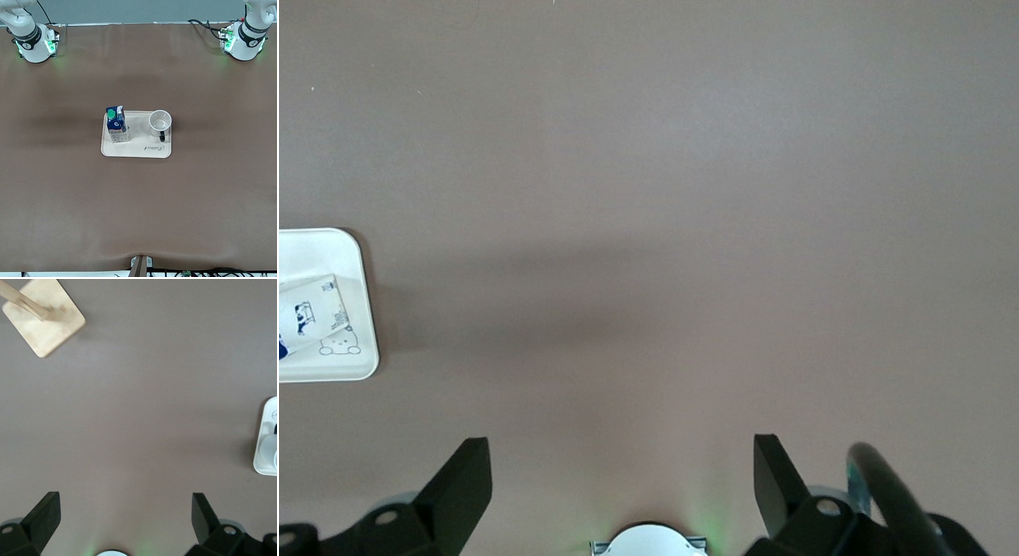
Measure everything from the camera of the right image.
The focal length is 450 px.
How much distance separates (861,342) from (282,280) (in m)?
0.812

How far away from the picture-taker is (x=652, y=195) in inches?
23.22

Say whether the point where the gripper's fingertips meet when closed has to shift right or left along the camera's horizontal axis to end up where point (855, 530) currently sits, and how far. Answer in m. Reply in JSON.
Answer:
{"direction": "right", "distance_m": 0.056}

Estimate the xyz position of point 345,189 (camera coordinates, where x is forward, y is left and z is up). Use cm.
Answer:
(58.8, 40.7, 12.0)

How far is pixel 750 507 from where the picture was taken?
700mm

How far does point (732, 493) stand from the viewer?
2.279ft

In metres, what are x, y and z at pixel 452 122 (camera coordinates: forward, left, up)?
(0.569, 0.255, 0.201)

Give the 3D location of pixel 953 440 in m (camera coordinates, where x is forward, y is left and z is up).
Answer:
(0.671, -0.457, -0.243)

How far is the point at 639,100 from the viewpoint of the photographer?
563 mm

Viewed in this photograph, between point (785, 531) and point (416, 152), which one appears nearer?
point (785, 531)

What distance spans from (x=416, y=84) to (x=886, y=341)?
71.7 cm

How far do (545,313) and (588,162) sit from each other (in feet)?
0.703

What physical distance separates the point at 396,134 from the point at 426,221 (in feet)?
0.373

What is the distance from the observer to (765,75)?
55.5cm

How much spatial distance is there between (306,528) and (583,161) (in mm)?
524

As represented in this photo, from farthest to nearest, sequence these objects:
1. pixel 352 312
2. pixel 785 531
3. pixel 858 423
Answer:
1. pixel 858 423
2. pixel 352 312
3. pixel 785 531

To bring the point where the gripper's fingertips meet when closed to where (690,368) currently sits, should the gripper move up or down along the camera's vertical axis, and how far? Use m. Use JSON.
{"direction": "down", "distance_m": 0.068}

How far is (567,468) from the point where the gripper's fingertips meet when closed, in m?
0.581

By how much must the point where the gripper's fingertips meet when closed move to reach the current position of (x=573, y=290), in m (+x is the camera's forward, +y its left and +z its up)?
(0.456, 0.098, 0.044)

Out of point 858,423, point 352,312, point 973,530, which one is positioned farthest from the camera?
point 973,530

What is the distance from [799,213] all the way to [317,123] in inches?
25.02

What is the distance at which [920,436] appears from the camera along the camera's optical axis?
26.37 inches

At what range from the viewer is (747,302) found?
0.622 meters

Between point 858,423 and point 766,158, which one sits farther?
point 858,423

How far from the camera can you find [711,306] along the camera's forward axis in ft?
2.047

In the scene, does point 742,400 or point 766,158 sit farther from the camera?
point 742,400

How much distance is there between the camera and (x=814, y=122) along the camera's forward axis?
0.568m
